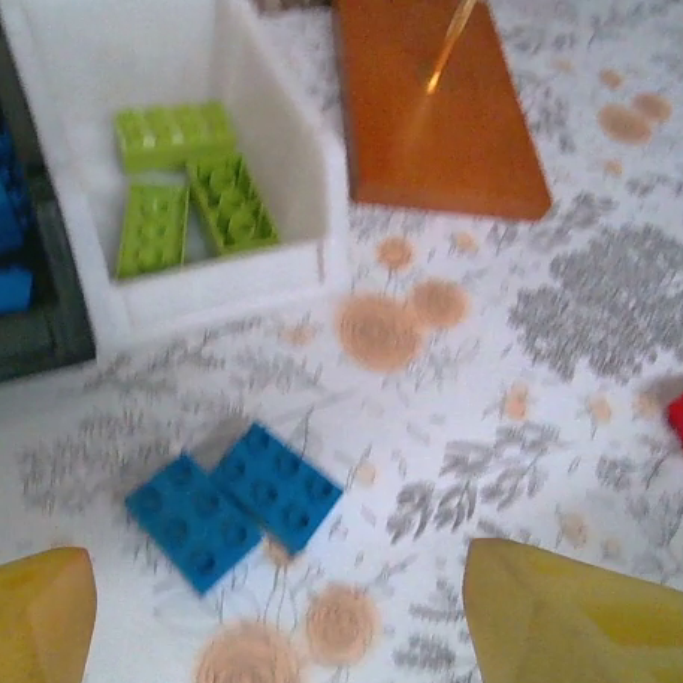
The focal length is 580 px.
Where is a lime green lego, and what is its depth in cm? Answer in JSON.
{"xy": [159, 138], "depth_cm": 31.2}
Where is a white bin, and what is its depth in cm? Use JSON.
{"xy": [94, 59], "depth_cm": 31.0}
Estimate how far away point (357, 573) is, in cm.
24.3
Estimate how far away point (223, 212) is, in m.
0.296
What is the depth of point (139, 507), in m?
0.224
